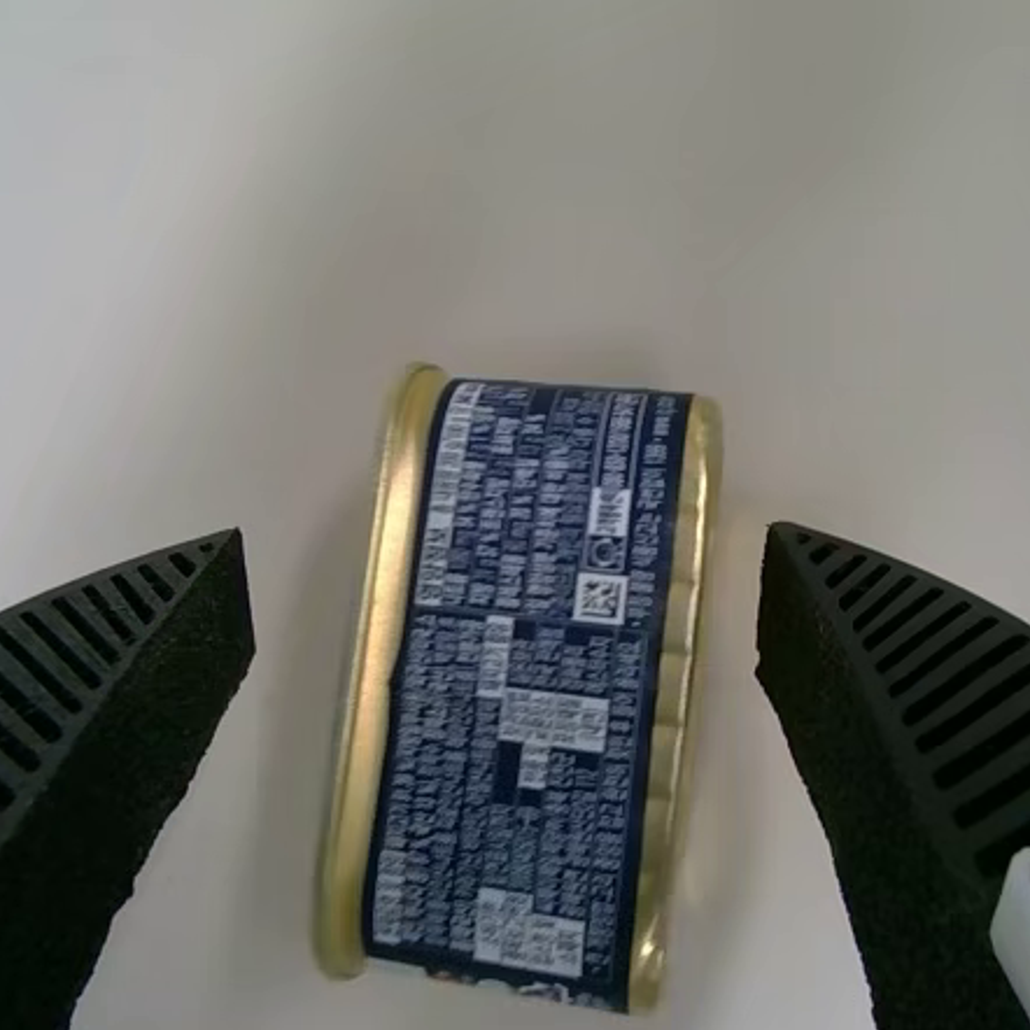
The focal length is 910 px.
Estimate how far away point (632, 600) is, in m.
0.139
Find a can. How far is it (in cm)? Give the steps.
Location: (504, 821)
Endpoints: (484, 982), (557, 385)
Size in pixels = √((557 - 484)² + (982 - 385)²) = 601 px
Physical size ≈ 9.3 cm
Depth = focal length × physical size / size in pixels = 910 × 9.3 / 601 = 14.1 cm
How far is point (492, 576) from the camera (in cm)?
14.5
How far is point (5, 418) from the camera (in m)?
0.233
